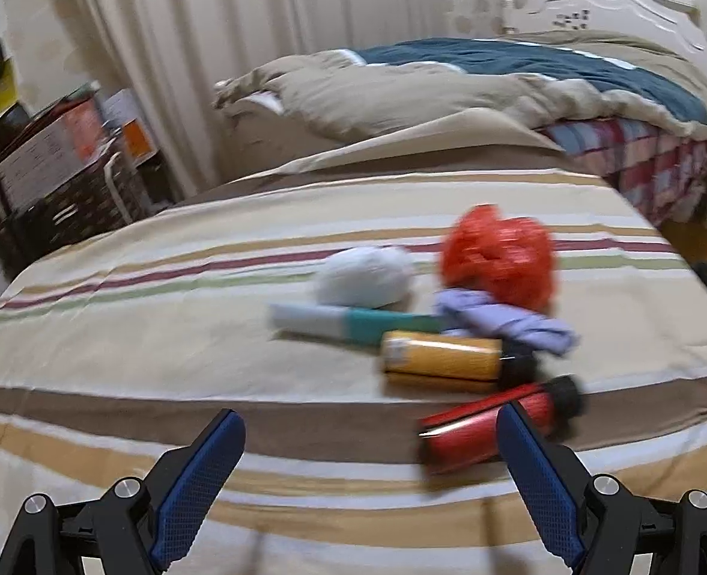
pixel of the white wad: (364, 276)
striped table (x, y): (124, 343)
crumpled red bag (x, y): (496, 255)
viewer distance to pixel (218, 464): 9.4 centimeters.
